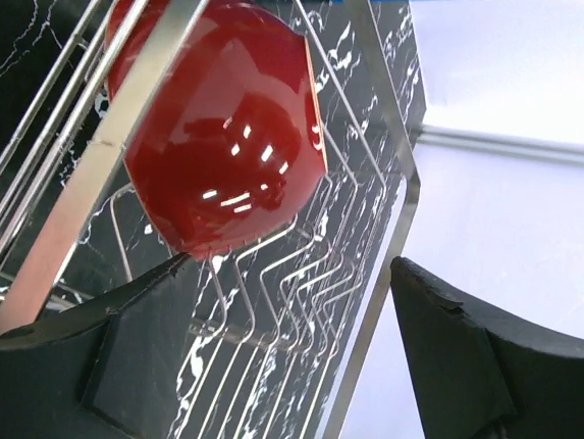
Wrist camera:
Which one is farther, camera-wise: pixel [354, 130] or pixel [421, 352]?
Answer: pixel [354, 130]
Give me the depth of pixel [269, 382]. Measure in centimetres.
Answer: 45.7
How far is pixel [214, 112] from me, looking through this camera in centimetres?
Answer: 12.9
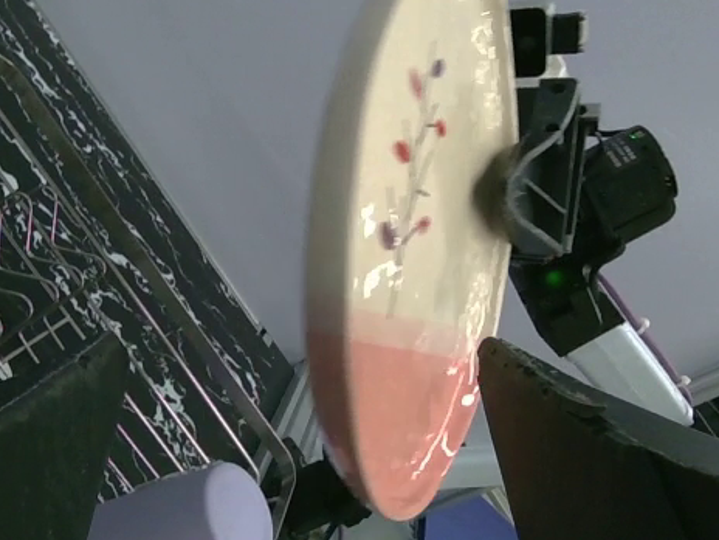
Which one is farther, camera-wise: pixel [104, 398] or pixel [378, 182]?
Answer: pixel [378, 182]
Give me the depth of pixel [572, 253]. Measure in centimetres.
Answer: 44.1
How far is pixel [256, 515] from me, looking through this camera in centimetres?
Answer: 34.2
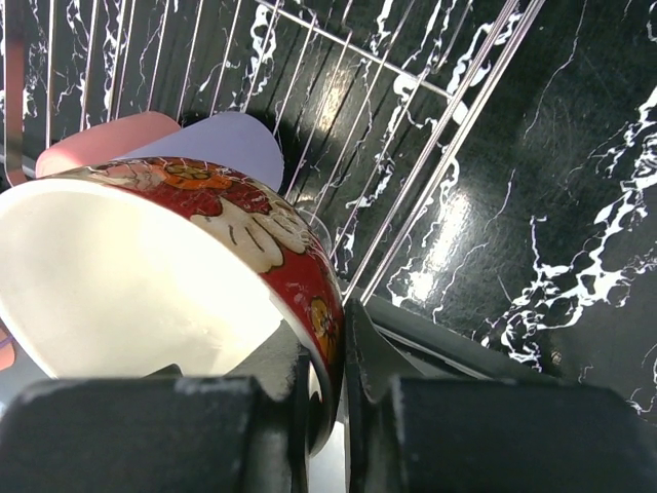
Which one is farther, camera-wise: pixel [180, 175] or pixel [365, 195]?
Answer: pixel [365, 195]
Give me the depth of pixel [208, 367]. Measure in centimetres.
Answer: 15.9
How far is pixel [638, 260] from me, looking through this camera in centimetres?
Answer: 29.1
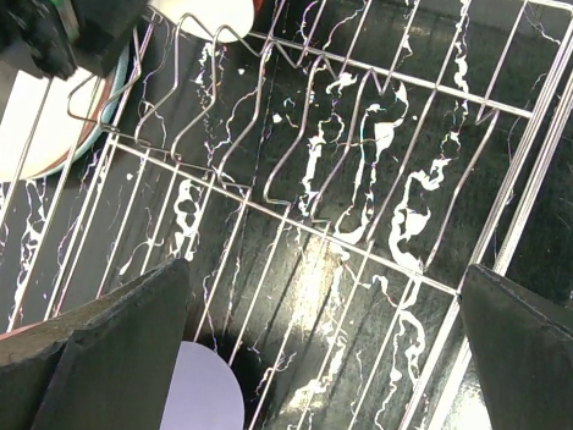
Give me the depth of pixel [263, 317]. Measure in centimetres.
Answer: 34.1
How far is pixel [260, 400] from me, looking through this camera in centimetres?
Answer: 33.7
